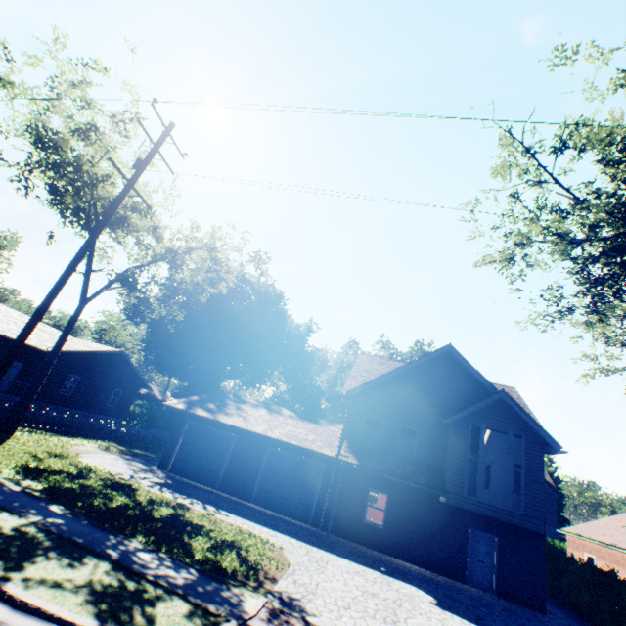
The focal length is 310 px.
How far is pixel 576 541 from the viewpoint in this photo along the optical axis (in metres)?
21.0

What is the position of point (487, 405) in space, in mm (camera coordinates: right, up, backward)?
(9082, -4808, -16281)

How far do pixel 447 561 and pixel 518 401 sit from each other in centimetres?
1072

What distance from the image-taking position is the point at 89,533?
24.9 ft

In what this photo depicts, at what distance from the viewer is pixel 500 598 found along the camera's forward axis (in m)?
13.8

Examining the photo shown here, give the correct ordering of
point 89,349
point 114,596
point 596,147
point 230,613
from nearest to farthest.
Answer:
point 114,596 → point 230,613 → point 596,147 → point 89,349

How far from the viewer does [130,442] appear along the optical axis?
83.0 ft

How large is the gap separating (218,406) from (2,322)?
15574 millimetres

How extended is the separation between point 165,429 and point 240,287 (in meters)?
22.1

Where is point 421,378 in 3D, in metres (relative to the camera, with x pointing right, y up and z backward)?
(6.40, -3.85, -18.53)

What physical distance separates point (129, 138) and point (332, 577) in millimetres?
20467

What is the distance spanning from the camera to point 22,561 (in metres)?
5.71

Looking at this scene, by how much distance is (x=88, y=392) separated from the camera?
87.2 ft

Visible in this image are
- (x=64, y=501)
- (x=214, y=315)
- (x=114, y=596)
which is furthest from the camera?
(x=214, y=315)

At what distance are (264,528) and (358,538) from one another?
546cm

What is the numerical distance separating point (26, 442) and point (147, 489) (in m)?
6.66

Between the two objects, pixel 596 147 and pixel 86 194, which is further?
pixel 86 194

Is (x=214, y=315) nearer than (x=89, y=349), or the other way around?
(x=89, y=349)

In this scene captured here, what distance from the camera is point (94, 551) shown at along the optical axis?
270 inches

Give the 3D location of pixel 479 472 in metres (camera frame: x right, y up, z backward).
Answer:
(8.01, -7.68, -15.03)

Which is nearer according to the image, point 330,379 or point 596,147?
point 596,147

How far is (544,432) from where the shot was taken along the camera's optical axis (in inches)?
585

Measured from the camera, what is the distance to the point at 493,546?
14.7 m
